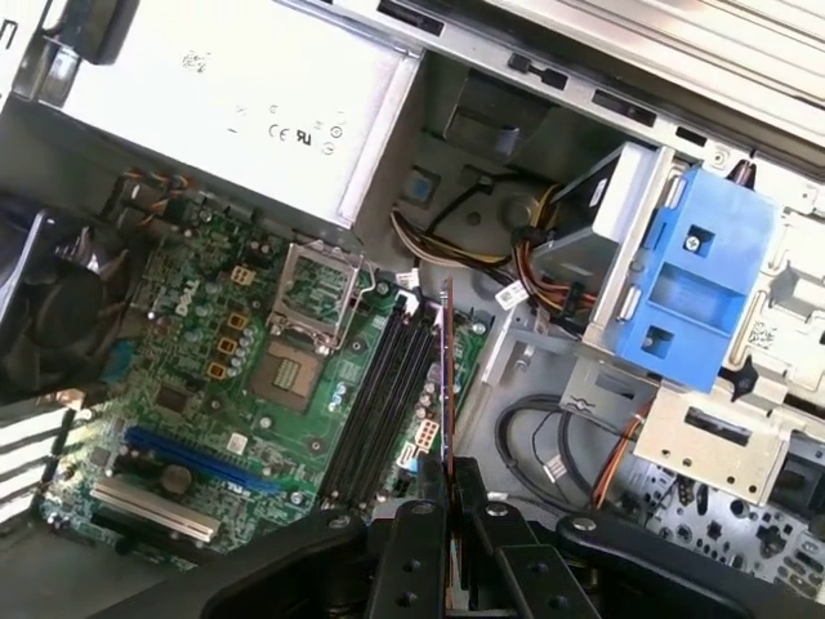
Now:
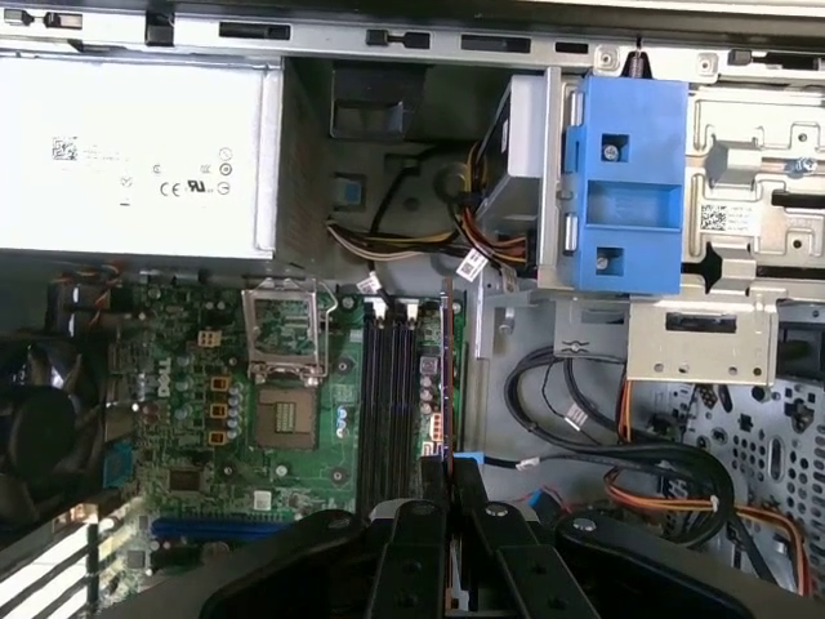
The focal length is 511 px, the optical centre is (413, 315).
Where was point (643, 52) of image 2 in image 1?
[754, 163]
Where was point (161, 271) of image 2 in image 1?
[218, 197]
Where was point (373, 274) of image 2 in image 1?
[415, 270]
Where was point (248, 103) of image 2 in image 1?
[377, 79]
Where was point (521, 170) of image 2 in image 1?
[605, 231]
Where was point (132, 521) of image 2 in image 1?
[108, 420]
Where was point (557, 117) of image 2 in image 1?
[654, 194]
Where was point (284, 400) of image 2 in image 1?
[291, 358]
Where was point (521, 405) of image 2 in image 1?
[507, 440]
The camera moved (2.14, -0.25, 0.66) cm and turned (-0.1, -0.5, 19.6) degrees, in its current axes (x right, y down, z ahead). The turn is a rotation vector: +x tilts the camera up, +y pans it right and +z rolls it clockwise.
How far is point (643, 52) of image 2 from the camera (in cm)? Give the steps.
In image 1: (754, 163)
Lens distortion: small
With the camera's turn undone = (754, 163) rotated by (0.1, 0.5, -19.6) degrees = (689, 54)
Parallax in x = 689 - 643 = 46 px
Pixels from centre = 689 - 413 = 276 px
Depth = (focal length · move right - pixels from centre · move ahead) / parallax = (511 · 2.14 - 276 · 0.66) / 46 = (1093.54 - 182.16) / 46 = 911.38 / 46 = 19.8 cm
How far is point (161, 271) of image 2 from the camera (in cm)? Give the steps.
In image 1: (218, 197)
Lens distortion: small
With the camera's turn undone = (218, 197) rotated by (0.1, 0.5, -19.6) degrees = (195, 268)
Parallax in x = 195 - 161 = 34 px
Pixels from centre = 195 - 413 = -218 px
Depth = (focal length · move right - pixels from centre · move ahead) / parallax = (511 · 2.14 - (-218) · 0.66) / 34 = (1093.54 - (-143.88)) / 34 = 1237.42 / 34 = 36.4 cm
